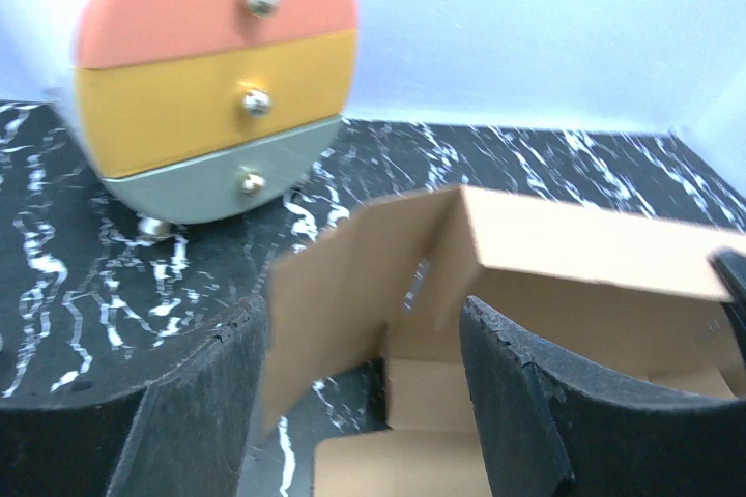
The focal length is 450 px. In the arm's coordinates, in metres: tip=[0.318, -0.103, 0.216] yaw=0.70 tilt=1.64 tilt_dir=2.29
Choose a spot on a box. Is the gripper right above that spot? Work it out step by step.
Box: at (598, 274)
Going straight down, the gripper lands at: (297, 488)
Error right in the picture ≈ 0.124 m
Error up in the picture ≈ 0.056 m
Picture right, in the arm's axes = (cos(yaw), sin(yaw)) = (cos(0.70), sin(0.70)) = (0.765, 0.644)
Picture up, in the arm's axes = (-sin(yaw), cos(yaw)) = (-0.644, 0.765)
Move = error right × picture right + error up × picture up = 0.124 × (0.765, 0.644) + 0.056 × (-0.644, 0.765) = (0.059, 0.123) m
New position = tip + move = (0.318, -0.103) + (0.059, 0.123) = (0.377, 0.020) m
Length of the move = √(0.059² + 0.123²) = 0.136 m
Lined up (within 0.02 m)? 0.136 ≥ 0.02, so no
